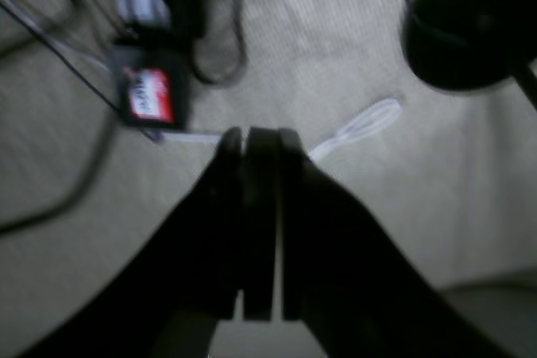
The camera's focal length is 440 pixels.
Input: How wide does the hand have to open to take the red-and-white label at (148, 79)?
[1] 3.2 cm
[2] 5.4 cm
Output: 2
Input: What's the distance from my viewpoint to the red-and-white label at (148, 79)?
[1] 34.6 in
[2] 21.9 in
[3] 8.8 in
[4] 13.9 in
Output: 2
